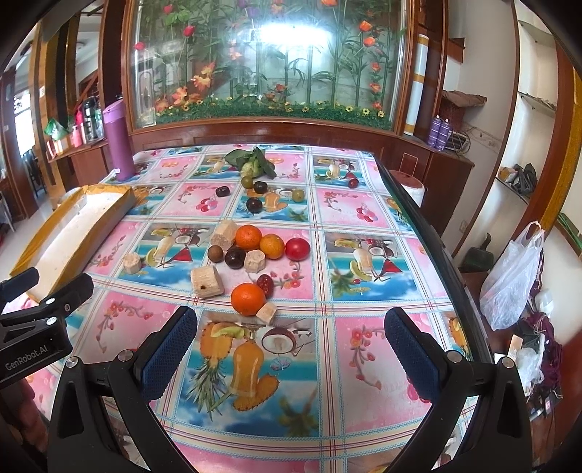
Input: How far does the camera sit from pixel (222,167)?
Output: 51.6 cm.
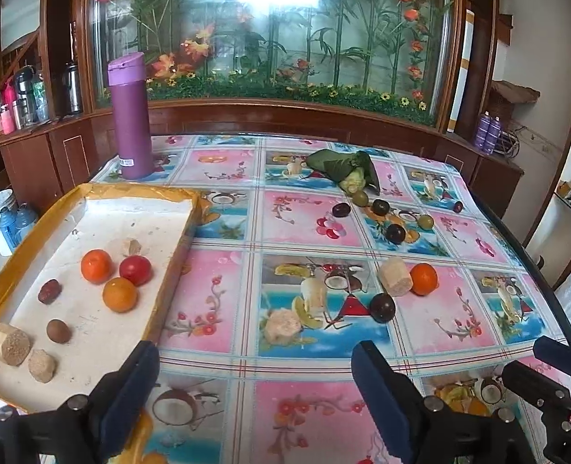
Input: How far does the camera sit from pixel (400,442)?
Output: 6.0 cm.
